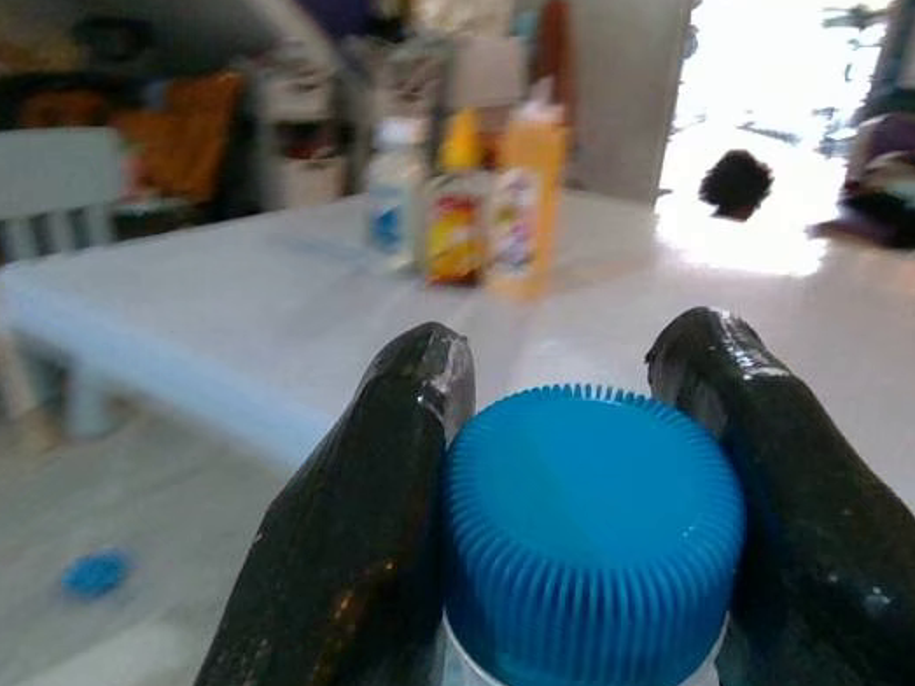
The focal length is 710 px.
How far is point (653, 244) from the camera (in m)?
0.85
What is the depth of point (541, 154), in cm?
54.8
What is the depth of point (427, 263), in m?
0.61
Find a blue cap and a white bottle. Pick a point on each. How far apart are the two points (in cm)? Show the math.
Blue cap: pixel (597, 517), depth ≈ 6.4 cm
White bottle: pixel (398, 167), depth ≈ 60.0 cm
Offset across the image ≈ 17.2 cm
Depth offset = 60.0 - 6.4 = 53.6 cm
Total distance = √(offset across the image² + depth offset²) = √(17.2² + 53.6²) = 56.3 cm
